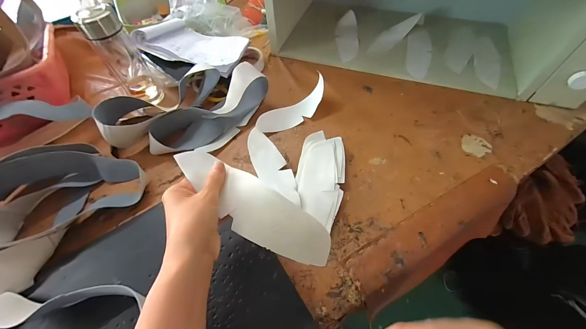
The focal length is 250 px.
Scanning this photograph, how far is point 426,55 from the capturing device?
0.603 metres

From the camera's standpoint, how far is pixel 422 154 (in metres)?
0.484

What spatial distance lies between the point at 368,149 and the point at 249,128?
24.4 centimetres

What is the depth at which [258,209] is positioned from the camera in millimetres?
307

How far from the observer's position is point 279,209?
311 mm

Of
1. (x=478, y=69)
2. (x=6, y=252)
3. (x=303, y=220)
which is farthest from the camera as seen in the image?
(x=478, y=69)

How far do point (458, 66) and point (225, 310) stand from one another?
0.674m

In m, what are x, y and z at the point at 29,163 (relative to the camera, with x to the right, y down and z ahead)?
(-0.471, -0.001, 0.455)

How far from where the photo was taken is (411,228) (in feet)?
1.319

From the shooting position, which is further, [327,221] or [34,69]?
[34,69]

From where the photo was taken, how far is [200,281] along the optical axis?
9.98 inches

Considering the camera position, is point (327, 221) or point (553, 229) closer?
point (327, 221)

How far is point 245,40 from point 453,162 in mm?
508

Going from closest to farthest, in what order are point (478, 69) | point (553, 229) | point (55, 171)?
point (55, 171), point (478, 69), point (553, 229)

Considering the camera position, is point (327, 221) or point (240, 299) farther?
point (327, 221)

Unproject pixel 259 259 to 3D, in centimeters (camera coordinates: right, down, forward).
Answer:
(-4.9, 13.9, 37.4)

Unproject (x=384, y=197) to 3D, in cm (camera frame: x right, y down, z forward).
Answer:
(15.9, 5.7, 44.0)

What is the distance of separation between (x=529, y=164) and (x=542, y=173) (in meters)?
0.637

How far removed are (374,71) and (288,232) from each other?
476mm

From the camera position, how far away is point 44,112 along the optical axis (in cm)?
47.6

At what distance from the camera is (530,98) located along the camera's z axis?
1.739 feet

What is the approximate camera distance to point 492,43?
1.953 feet

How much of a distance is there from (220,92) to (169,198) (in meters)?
0.374
